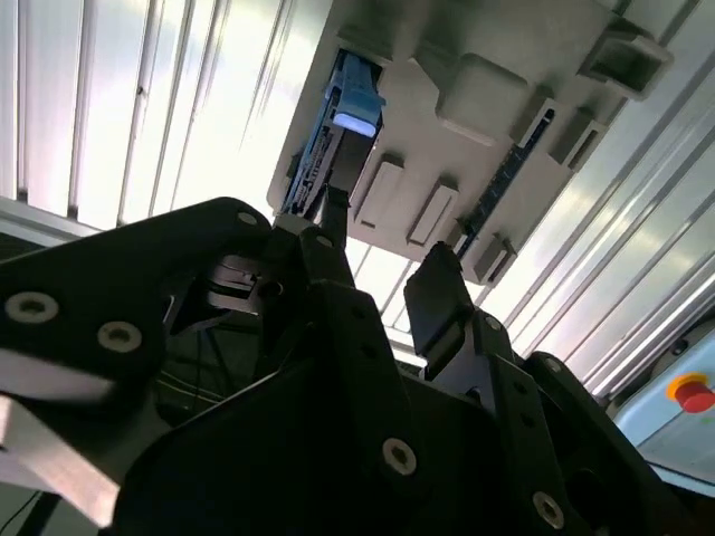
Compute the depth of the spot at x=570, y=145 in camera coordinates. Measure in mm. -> 309 mm
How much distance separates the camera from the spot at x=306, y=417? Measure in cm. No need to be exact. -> 7 cm
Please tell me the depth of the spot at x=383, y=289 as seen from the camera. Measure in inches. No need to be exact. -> 16 in
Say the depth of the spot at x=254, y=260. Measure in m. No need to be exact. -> 0.10 m
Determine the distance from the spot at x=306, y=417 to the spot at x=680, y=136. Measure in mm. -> 383 mm
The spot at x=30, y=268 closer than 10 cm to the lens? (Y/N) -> Y
